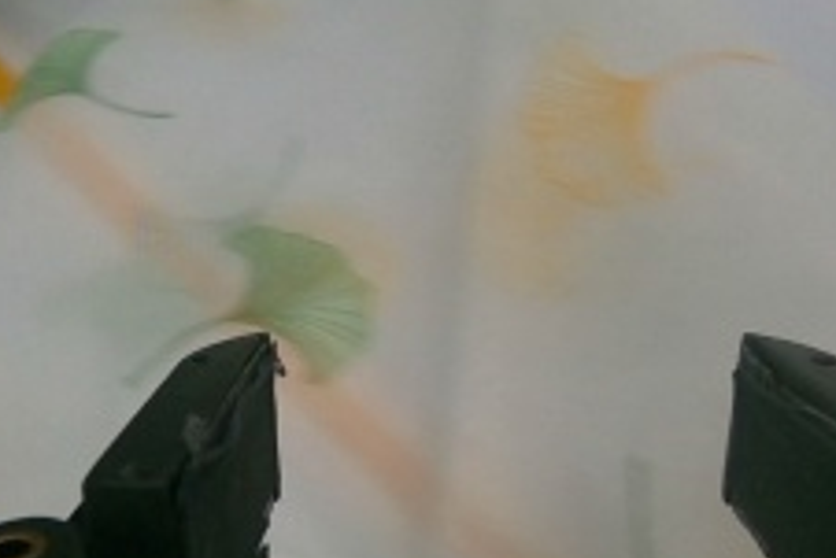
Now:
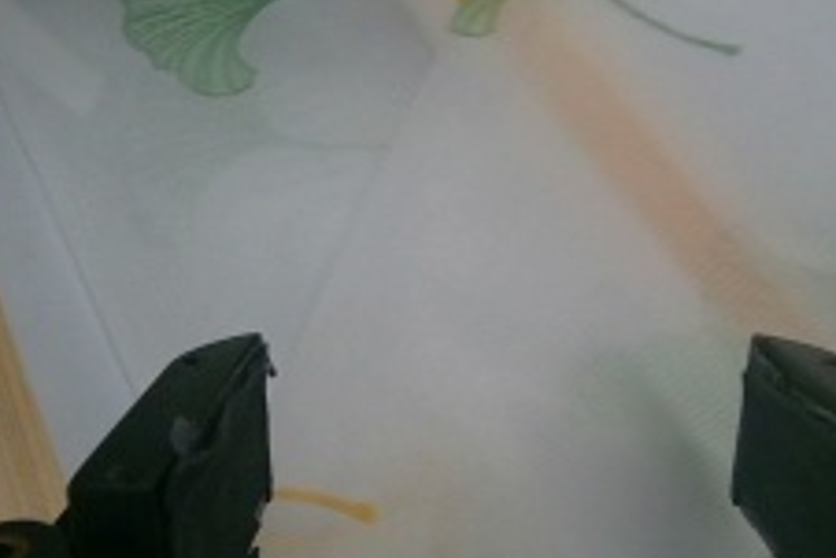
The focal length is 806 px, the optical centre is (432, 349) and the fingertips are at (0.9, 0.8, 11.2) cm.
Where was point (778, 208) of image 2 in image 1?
[181, 192]
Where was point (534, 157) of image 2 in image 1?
[35, 190]
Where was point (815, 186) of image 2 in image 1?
[204, 177]
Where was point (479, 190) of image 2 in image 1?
out of view
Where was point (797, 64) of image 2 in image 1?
[204, 116]
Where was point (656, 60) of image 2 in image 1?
[117, 127]
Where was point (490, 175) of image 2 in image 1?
[7, 205]
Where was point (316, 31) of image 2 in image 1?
out of view
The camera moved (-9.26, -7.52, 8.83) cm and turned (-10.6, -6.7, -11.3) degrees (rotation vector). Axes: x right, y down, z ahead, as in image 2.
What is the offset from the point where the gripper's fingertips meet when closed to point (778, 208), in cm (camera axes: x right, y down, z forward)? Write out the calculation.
In image 1: (181, 192)
Lens distortion: small
With the camera's turn undone = (181, 192) rotated by (10.6, 6.7, 11.3) degrees = (320, -3)
Parallax in x = 320 − 778 = -458 px
Pixels from centre = 320 − 432 = -112 px
Depth = (focal length × move right − pixels from centre × move ahead) ÷ parallax = (806 × (-9.26) − (-112) × 8.83) ÷ (-458) = (-7463.56 − (-988.96)) ÷ (-458) = -6474.6 ÷ (-458) = 14.1 cm
Right of the camera = (x − centre x) × depth ÷ focal length = (778 − 432) × 14.1 ÷ 806 = 6.1 cm
Down from the camera = (y − centre y) × depth ÷ focal length = (208 − 349) × 14.1 ÷ 806 = -2.5 cm
From the fingertips = (right, down, depth) − fingertips = (6.1, -2.5, 14.1) − (0.9, 0.8, 11.2) = (5.2, -3.3, 2.9) cm
Between the fingers? no
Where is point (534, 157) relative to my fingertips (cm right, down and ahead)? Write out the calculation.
In image 1: (35, 190)
Lens distortion: small
With the camera's turn undone = (35, 190) rotated by (10.6, 6.7, 11.3) degrees = (178, -29)
Parallax in x = 178 − 534 = -356 px
Pixels from centre = 178 − 432 = -254 px
Depth = (focal length × move right − pixels from centre × move ahead) ÷ parallax = (806 × (-9.26) − (-254) × 8.83) ÷ (-356) = (-7463.56 − (-2242.82)) ÷ (-356) = -5220.74 ÷ (-356) = 14.7 cm
Right of the camera = (x − centre x) × depth ÷ focal length = (534 − 432) × 14.7 ÷ 806 = 1.9 cm
Down from the camera = (y − centre y) × depth ÷ focal length = (157 − 349) × 14.7 ÷ 806 = -3.5 cm
From the fingertips = (right, down, depth) − fingertips = (1.9, -3.5, 14.7) − (0.9, 0.8, 11.2) = (1.0, -4.3, 3.5) cm
Between the fingers? no
